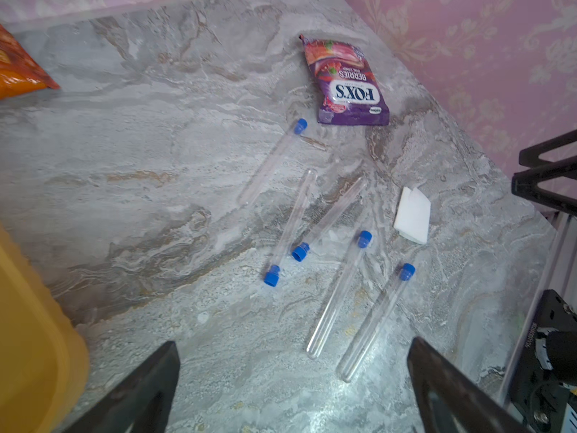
- Starting at the middle of the photo, does the path to the yellow tub at (20, 357) head towards or away from the left border?
= towards
- To extend this photo's scene beyond the test tube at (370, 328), continuing away from the gripper, should I add canvas on the left or right edge?
= right
- Should someone who says the white wipe appears left of the gripper in the wrist camera view be corrected?
= yes
- Splitting the image down the middle and listing items per half, on which half's list, right or left, does the yellow tub at (20, 357) appear?
= left
